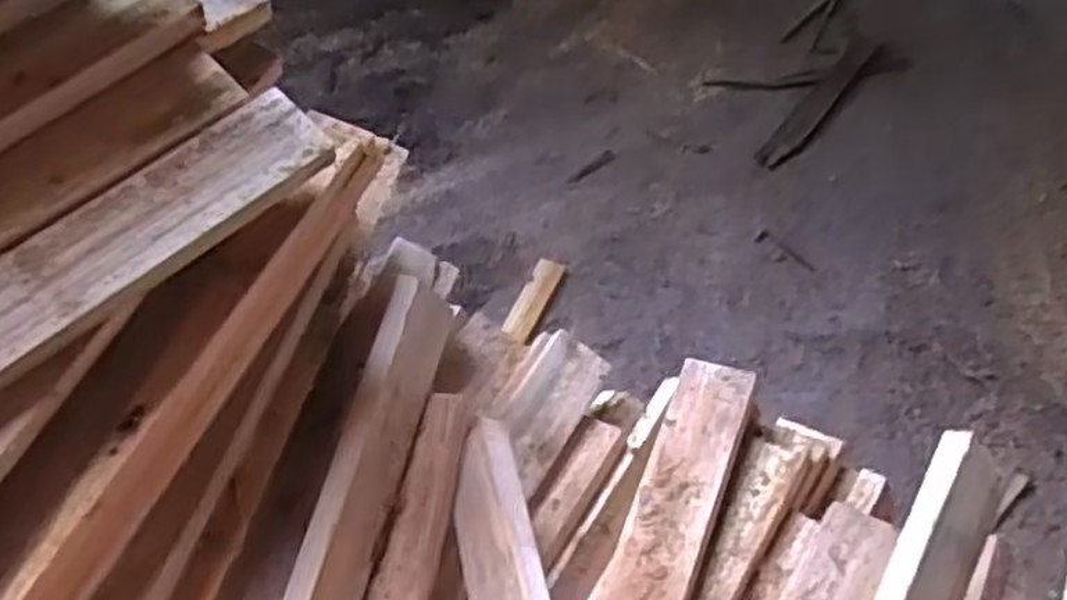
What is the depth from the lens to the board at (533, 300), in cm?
175.1
